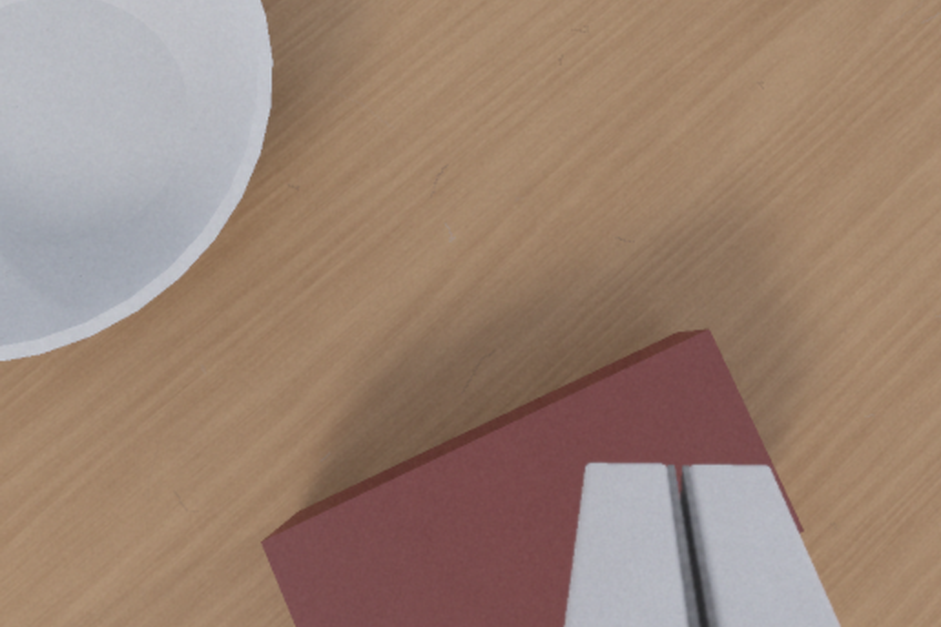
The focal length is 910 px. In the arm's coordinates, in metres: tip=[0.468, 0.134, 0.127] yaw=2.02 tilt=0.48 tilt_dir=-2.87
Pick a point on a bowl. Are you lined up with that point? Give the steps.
Bowl: pixel (113, 82)
Where the gripper would land: (585, 445)
Gap right in the picture ≈ -0.115 m
Gap up in the picture ≈ 0.083 m
Picture right, in the arm's axes = (cos(yaw), sin(yaw)) = (cos(2.02), sin(2.02)) = (-0.434, 0.901)
Picture up, in the arm's axes = (-sin(yaw), cos(yaw)) = (-0.901, -0.434)
Move = gap right × picture right + gap up × picture up = -0.115 × (-0.434, 0.901) + 0.083 × (-0.901, -0.434) = (-0.025, -0.140) m
Goal = tip + move = (0.468, 0.134) + (-0.025, -0.140) = (0.443, -0.006) m
Length of the move = √((-0.025)² + (-0.140)²) = 0.142 m
Lined up (within 0.02 m)? 0.142 ≥ 0.02, so no
